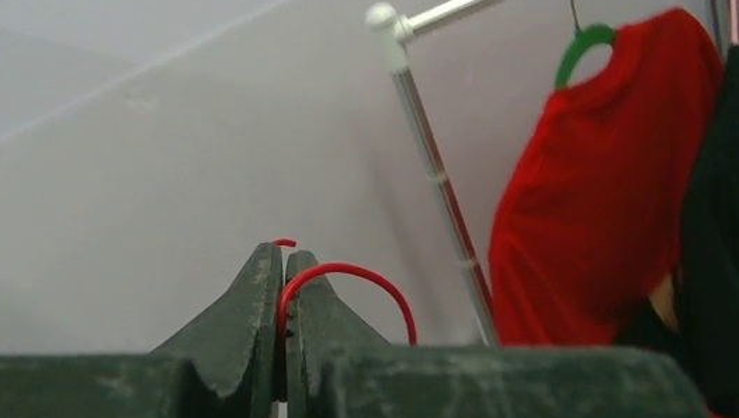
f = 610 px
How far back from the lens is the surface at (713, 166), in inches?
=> approximately 20.2 inches
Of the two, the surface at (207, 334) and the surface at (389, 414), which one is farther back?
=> the surface at (207, 334)
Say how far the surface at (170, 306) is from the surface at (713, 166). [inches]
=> approximately 24.0 inches
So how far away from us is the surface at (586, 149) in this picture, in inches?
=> approximately 24.5 inches
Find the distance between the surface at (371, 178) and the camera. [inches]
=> approximately 33.2 inches
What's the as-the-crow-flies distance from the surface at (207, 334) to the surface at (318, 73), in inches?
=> approximately 27.6 inches
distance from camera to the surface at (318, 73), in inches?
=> approximately 30.0 inches
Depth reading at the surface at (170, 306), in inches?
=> approximately 30.4 inches
